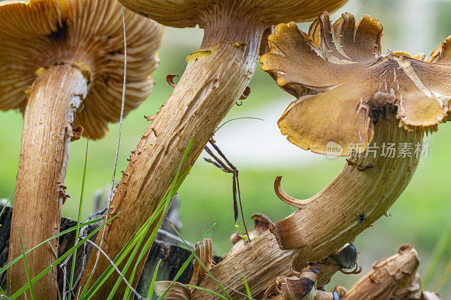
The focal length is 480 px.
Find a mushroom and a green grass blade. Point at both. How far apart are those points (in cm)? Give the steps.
Mushroom: pixel (390, 278), depth ~ 18.6 cm
Green grass blade: pixel (78, 220), depth ~ 15.1 cm
Gap in the image plane ~ 11.5 cm
Depth gap = 18.6 - 15.1 = 3.5 cm
Distance = sqrt(gap in the image plane**2 + depth gap**2) = sqrt(11.5**2 + 3.5**2) = 12.0 cm
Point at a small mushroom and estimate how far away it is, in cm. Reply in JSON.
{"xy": [301, 286], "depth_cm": 15.2}
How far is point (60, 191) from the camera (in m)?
0.192
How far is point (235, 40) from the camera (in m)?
0.178
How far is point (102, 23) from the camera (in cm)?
22.4
